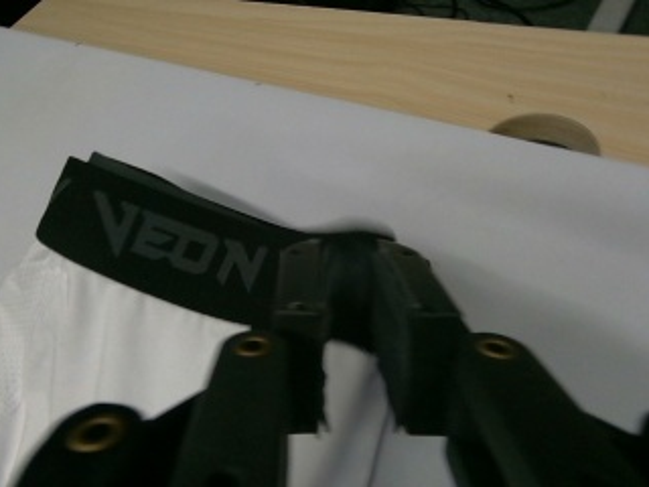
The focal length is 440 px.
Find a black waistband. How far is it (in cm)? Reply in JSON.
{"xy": [169, 242], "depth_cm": 16.2}
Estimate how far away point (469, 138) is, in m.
0.18
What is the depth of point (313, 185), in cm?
19.7
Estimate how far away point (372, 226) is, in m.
0.17
